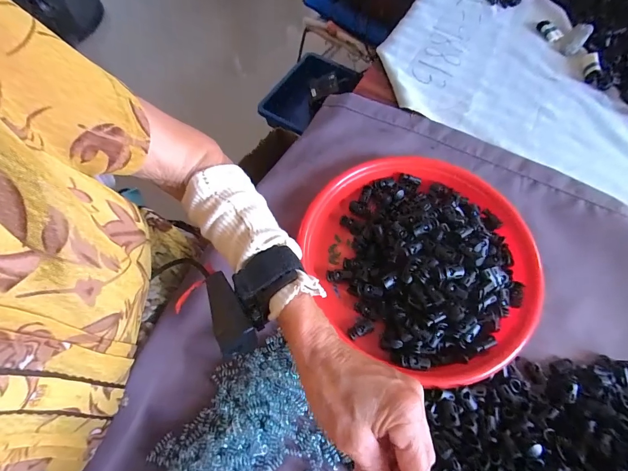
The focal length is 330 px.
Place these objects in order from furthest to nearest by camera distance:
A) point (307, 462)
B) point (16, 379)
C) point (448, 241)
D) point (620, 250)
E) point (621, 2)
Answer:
1. point (621, 2)
2. point (620, 250)
3. point (448, 241)
4. point (307, 462)
5. point (16, 379)

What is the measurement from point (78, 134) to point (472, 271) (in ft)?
1.124

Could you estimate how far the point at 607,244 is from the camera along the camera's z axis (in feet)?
1.284

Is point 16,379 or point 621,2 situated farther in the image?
point 621,2

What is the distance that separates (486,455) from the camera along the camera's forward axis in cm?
28.0

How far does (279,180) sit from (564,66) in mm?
480

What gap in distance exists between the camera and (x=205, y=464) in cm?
29.4

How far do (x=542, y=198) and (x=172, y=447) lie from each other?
500mm

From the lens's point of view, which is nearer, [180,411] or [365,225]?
[180,411]

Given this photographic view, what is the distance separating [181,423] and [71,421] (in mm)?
105

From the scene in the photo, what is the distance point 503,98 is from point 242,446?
55.5 centimetres

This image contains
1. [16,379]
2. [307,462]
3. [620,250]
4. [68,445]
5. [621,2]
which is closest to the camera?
[16,379]

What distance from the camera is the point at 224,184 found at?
0.293 metres

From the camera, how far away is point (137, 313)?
0.272m

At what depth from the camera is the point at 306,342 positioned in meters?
0.237

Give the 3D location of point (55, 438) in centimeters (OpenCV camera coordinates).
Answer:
(-18.2, 14.3, 23.4)

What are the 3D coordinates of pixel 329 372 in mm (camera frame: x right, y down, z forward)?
(10, 91, 221)

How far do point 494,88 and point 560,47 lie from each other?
155 mm

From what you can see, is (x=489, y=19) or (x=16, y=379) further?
(x=489, y=19)

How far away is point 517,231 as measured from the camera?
37.9cm

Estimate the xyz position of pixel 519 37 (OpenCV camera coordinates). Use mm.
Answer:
(335, -323, 543)

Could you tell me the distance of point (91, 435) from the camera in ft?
0.835

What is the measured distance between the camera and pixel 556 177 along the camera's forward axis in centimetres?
41.9
